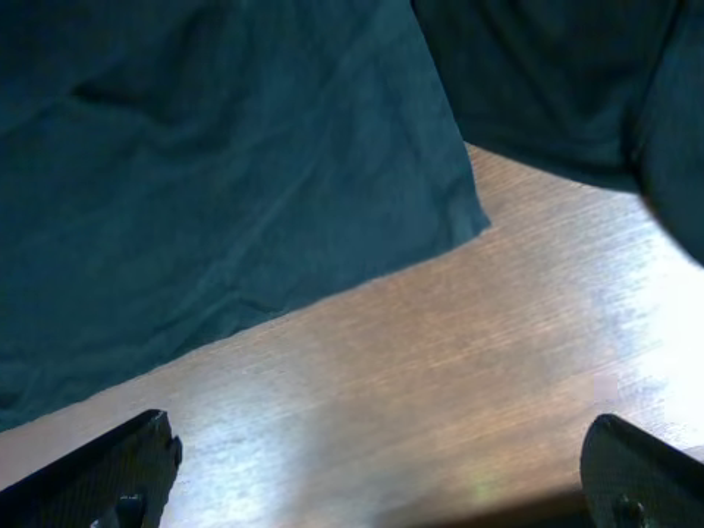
Where along the depth axis is the spot at pixel (x=324, y=352), counting from the camera? -> 12.2 in
Depth of the spot at pixel (x=231, y=393) from the viewer? -> 13.3 in
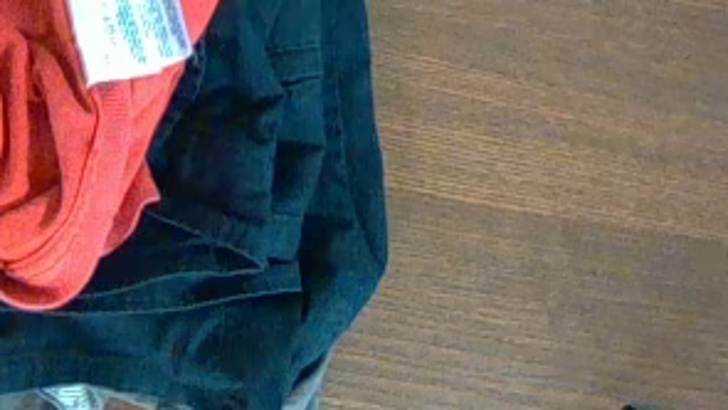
Where along the depth axis is the spot at pixel (x=43, y=13), counting from the camera? -> 10.3 in
Depth of the spot at pixel (x=139, y=369) from the viewer? -> 11.2 in
